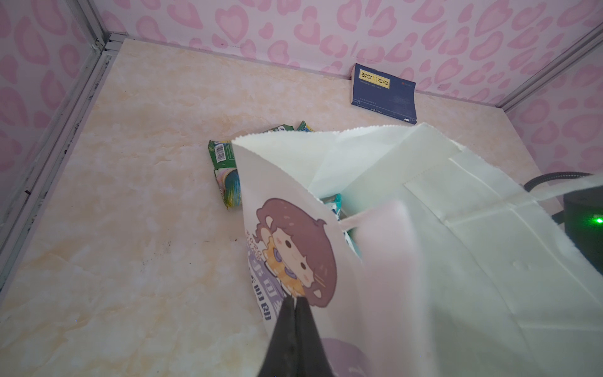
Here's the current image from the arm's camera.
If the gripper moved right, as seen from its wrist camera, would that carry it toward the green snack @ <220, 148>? no
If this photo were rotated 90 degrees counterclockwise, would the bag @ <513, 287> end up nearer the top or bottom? top
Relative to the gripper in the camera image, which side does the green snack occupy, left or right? left
